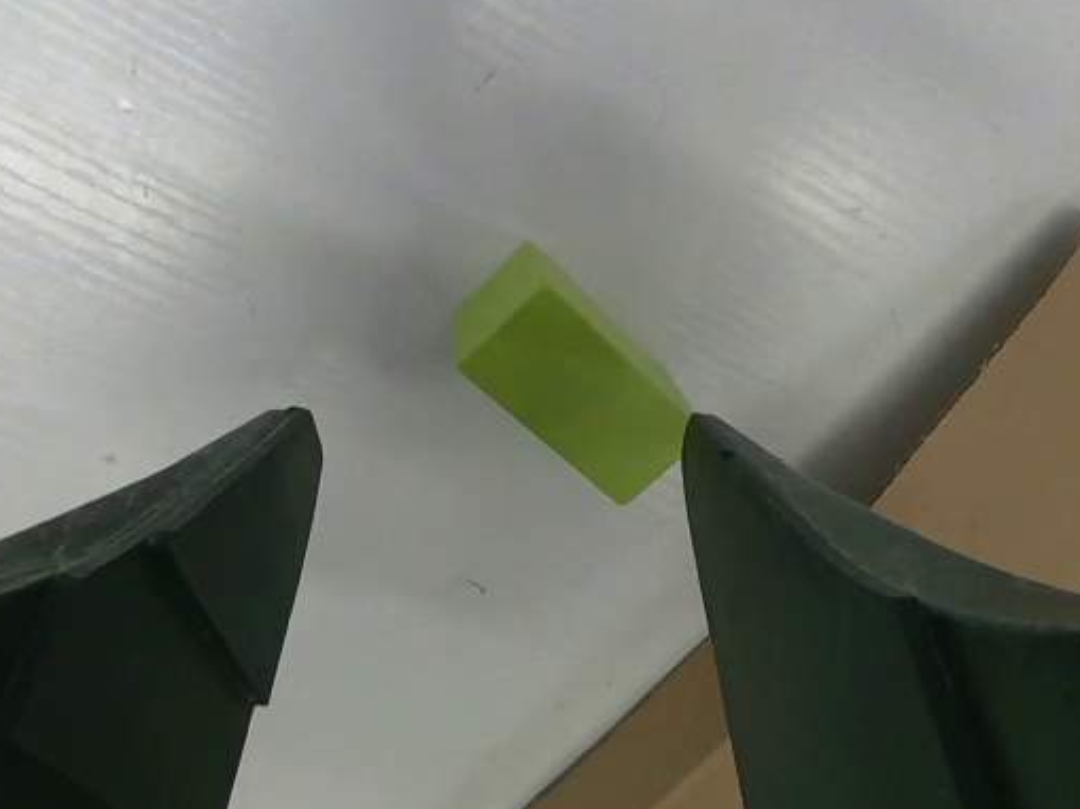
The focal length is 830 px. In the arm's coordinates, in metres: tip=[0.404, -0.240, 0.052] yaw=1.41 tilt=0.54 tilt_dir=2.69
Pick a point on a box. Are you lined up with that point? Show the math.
Box: at (1076, 455)
Going straight down, the gripper lands at: (488, 390)
Offset right in the image ≈ 0.143 m
Offset up in the image ≈ -0.031 m
Image right, in the arm's axes = (cos(yaw), sin(yaw)) = (cos(1.41), sin(1.41)) = (0.160, 0.987)
Image up, in the arm's axes = (-sin(yaw), cos(yaw)) = (-0.987, 0.160)
Move = offset right * image right + offset up * image up = 0.143 * (0.160, 0.987) + (-0.031) * (-0.987, 0.160) = (0.053, 0.136) m
Goal = tip + move = (0.404, -0.240) + (0.053, 0.136) = (0.457, -0.104) m
Distance to move = sqrt(0.053^2 + 0.136^2) = 0.146 m
Lined up (within 0.02 m)? 0.146 >= 0.02, so no
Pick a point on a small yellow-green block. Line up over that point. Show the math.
Small yellow-green block: at (571, 372)
Going straight down, the gripper lands at: (488, 390)
Offset right in the image ≈ 0.016 m
Offset up in the image ≈ 0.003 m
Image right, in the arm's axes = (cos(yaw), sin(yaw)) = (cos(1.41), sin(1.41)) = (0.160, 0.987)
Image up, in the arm's axes = (-sin(yaw), cos(yaw)) = (-0.987, 0.160)
Move = offset right * image right + offset up * image up = 0.016 * (0.160, 0.987) + 0.003 * (-0.987, 0.160) = (0.000, 0.016) m
Goal = tip + move = (0.404, -0.240) + (0.000, 0.016) = (0.404, -0.224) m
Distance to move = sqrt(0.000^2 + 0.016^2) = 0.016 m
Lined up before moving (within 0.02 m)? 0.016 < 0.02, so yes
